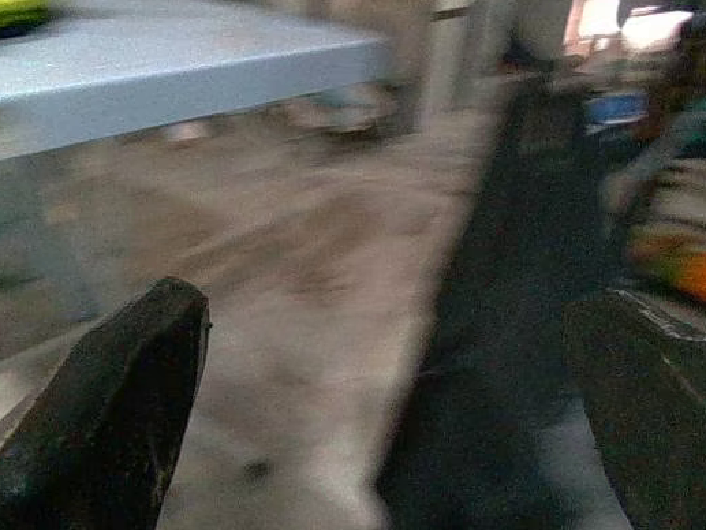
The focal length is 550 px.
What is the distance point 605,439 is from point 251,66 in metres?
0.50

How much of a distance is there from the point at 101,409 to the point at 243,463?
0.99m

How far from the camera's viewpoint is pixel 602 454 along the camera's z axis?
0.296 feet

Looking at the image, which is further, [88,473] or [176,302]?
[176,302]

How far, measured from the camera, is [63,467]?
0.184 ft

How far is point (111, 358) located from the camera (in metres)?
0.07

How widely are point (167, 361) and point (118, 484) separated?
18mm

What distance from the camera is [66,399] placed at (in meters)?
0.06

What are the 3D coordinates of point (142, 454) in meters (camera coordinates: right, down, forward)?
(-0.027, 0.025, 0.071)

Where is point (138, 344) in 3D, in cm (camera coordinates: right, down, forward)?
(-2.8, 1.0, 7.1)

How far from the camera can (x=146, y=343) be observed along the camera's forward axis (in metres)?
0.07

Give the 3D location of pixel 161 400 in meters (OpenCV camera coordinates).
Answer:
(-0.027, 0.019, 0.077)

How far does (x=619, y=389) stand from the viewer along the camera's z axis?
0.09m

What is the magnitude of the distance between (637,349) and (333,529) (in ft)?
3.01

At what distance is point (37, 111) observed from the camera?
38.3 cm

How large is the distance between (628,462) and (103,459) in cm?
7.3

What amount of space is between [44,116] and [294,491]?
753mm

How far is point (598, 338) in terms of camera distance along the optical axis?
90mm

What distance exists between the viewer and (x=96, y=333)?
0.240ft
